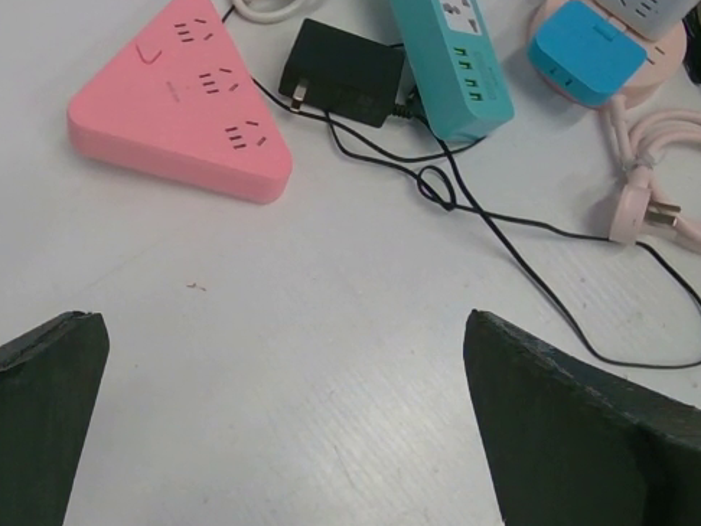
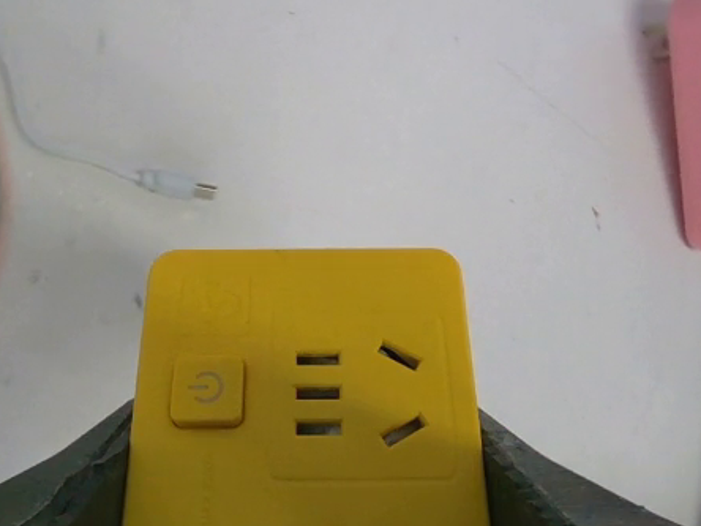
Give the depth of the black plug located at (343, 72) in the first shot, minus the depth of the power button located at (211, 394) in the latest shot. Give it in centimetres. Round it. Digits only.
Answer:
29
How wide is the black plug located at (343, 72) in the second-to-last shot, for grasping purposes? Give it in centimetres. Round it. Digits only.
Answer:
7
